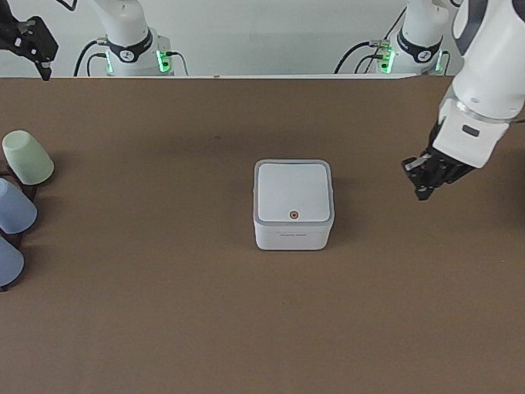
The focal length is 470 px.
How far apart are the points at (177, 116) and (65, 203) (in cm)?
32.6
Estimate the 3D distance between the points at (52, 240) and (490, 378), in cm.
86.3
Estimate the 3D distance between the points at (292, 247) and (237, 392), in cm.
28.0
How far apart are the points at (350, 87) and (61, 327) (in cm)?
85.1
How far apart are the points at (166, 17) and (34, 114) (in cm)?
84.0
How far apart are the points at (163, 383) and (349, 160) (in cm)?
59.8
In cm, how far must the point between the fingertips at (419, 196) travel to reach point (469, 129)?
22.5
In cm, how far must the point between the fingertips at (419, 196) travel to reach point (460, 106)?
22.9
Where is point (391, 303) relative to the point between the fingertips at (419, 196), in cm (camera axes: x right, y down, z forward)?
-1.9, 20.9, 11.7
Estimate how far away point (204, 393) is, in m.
0.797
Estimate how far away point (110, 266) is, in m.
0.925
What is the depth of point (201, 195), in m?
1.022
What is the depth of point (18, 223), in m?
0.932
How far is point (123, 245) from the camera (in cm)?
95.1
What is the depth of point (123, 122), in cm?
114.0
